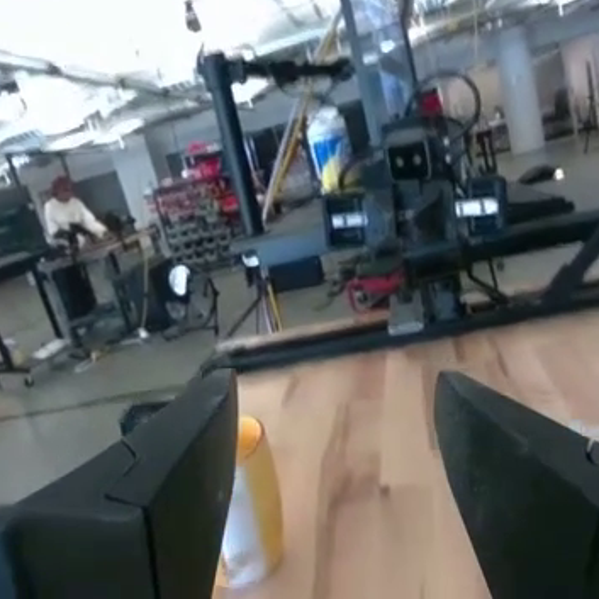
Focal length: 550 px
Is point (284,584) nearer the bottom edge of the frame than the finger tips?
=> yes
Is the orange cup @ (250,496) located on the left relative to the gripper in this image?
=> yes
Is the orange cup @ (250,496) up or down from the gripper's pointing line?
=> down
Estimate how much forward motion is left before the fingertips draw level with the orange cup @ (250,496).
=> 22.2cm
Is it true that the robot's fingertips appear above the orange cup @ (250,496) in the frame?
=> yes
